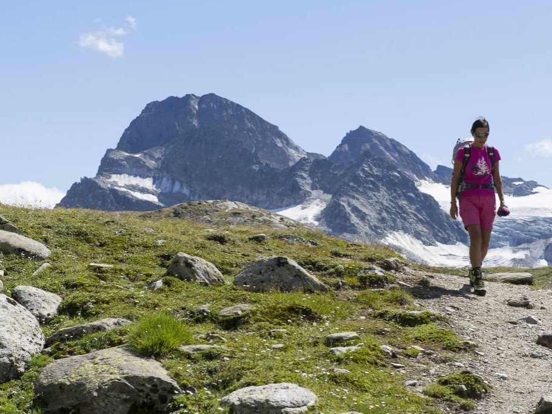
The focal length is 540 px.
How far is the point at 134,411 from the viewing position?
26.6 ft

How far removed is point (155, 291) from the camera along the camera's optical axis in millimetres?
13762

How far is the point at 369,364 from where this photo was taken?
9947mm

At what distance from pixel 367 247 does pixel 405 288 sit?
8367 mm

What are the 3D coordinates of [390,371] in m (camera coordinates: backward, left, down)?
(-9.86, -2.11, 3.03)

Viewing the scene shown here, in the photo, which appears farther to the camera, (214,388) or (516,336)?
(516,336)

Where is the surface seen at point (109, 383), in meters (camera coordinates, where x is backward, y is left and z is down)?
(-8.21, 2.52, 2.68)

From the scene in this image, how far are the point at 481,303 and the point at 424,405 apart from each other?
8.13 meters

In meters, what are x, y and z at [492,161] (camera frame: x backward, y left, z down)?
(-17.23, -6.93, -1.46)

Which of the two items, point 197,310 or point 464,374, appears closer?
point 464,374

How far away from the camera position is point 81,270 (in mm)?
15423

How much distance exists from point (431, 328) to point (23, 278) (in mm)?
10380

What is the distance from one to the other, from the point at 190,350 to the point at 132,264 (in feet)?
26.5

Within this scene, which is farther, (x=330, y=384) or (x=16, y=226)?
(x=16, y=226)

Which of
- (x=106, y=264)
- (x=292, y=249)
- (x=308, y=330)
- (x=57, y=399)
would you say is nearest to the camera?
(x=57, y=399)

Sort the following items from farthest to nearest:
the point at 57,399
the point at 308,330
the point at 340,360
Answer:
the point at 308,330
the point at 340,360
the point at 57,399

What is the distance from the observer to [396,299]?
15.0m

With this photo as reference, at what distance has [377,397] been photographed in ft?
28.0

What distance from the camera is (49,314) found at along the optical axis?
11.9m

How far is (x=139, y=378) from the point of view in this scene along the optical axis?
8.38 metres

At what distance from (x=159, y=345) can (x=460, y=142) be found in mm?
12211

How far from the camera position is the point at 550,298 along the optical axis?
17381 millimetres

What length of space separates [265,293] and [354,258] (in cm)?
847
